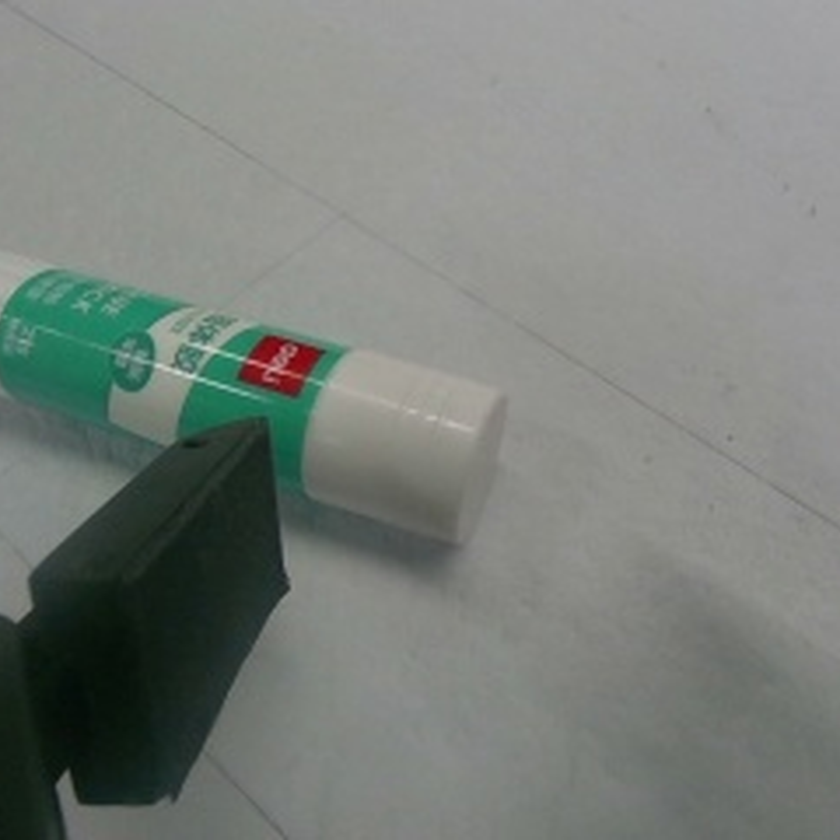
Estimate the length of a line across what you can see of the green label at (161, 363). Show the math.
Real span ~ 2.2 cm
Endpoints: (140, 433), (180, 302)
Span in the image = sqrt((180 - 140)**2 + (433 - 302)**2) = 137 px
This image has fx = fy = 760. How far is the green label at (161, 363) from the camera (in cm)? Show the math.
Distance = focal length * real span / span in the image = 760 * 2.2 / 137 = 12.2 cm
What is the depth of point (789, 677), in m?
0.12
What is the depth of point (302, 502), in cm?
13.4
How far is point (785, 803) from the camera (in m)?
0.11
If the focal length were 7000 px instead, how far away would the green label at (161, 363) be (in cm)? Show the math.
Distance = focal length * real span / span in the image = 7000 * 2.2 / 137 = 112.4 cm
